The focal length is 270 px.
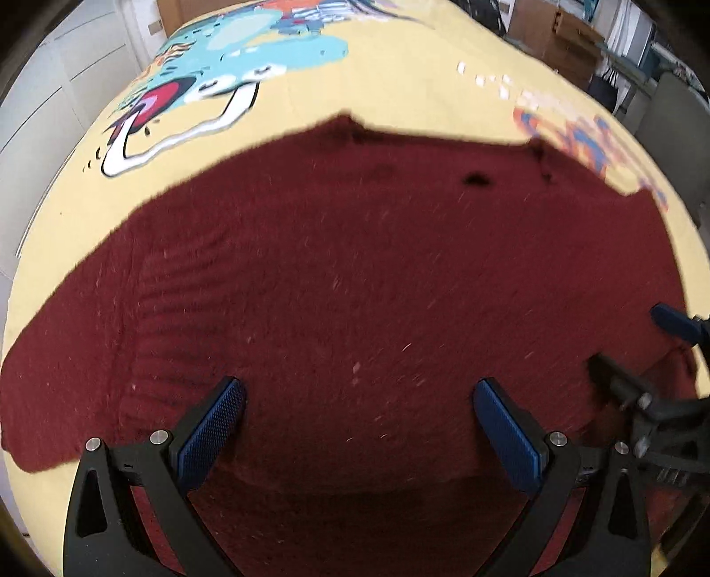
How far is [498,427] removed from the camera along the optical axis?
8.3 cm

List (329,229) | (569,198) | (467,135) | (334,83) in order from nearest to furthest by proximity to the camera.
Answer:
(329,229), (569,198), (467,135), (334,83)

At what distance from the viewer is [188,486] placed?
5.5 centimetres

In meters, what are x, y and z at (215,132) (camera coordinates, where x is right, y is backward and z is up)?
(-0.150, -0.223, 0.177)

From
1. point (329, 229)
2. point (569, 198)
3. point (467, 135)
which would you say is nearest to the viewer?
point (329, 229)

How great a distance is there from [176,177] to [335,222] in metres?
0.19

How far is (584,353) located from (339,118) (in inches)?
8.97

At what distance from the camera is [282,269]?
12.7 cm

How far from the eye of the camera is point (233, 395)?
100mm

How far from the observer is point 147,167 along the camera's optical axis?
0.21 m

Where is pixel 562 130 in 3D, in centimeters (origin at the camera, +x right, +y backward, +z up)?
(28.4, -24.1, 23.3)

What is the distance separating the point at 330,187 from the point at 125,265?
0.469ft

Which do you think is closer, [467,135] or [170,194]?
[170,194]

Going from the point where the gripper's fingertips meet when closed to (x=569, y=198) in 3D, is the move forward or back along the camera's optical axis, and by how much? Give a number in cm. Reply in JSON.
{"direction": "forward", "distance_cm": 3.2}

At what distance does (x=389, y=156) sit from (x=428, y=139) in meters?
0.05

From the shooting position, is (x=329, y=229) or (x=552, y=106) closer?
(x=329, y=229)

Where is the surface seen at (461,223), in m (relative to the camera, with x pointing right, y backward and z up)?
(0.059, -0.141, 0.043)

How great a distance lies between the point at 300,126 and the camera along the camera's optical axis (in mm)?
216

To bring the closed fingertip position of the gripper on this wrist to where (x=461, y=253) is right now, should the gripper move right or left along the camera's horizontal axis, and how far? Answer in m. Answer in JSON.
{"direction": "right", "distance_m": 0.054}

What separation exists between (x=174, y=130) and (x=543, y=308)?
41.3 cm

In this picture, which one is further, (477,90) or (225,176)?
(477,90)

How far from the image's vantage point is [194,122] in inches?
9.42

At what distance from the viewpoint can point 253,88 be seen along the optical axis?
0.26 metres

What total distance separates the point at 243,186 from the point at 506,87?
1.397 ft

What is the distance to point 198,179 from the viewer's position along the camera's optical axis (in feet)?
0.51

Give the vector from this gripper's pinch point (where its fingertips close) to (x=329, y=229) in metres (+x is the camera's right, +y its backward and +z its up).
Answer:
(-0.014, -0.005, 0.070)

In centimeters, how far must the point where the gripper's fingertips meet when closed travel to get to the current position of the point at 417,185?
11.2
